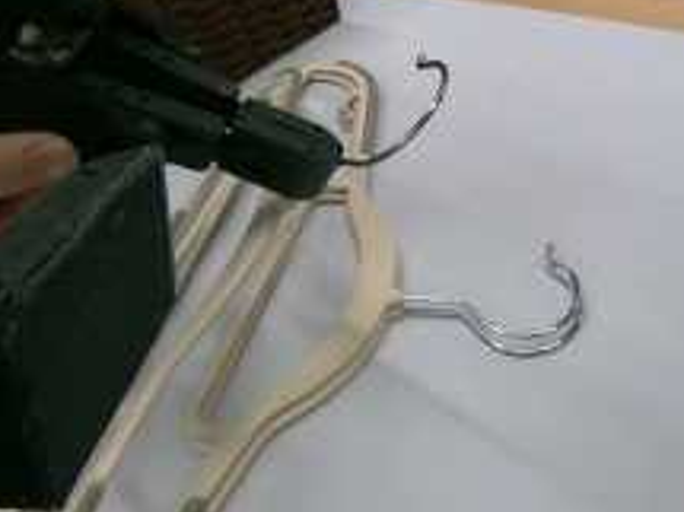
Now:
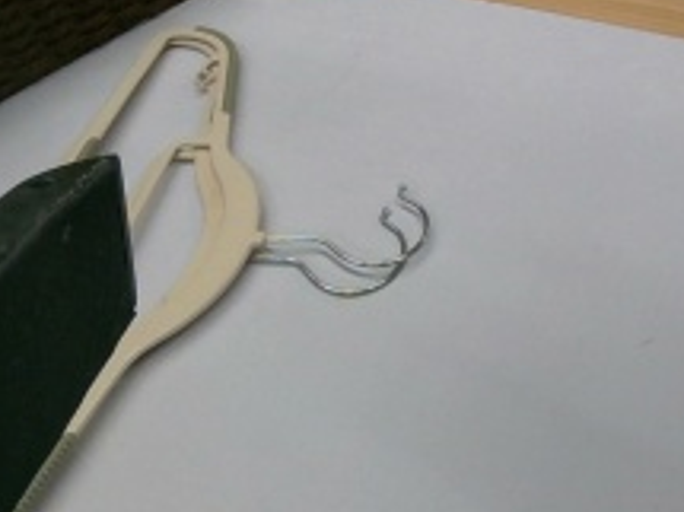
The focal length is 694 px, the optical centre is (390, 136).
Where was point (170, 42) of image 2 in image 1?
[309, 77]
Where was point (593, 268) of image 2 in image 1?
out of view
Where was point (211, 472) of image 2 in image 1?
out of view
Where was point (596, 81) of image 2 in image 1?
out of view
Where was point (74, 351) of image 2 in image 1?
on the gripper
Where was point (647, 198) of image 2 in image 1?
out of view
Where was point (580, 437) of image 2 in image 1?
out of view
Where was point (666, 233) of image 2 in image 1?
out of view
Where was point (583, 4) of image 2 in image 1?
out of view
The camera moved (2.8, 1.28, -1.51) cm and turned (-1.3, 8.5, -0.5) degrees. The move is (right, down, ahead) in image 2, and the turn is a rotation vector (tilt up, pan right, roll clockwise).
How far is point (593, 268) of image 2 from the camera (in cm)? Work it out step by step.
Match in image 1: out of view, so can't triangulate
Depth by eye: about 29.5 cm
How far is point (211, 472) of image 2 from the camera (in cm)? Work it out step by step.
Match in image 1: out of view, so can't triangulate
Depth by eye: about 24.5 cm
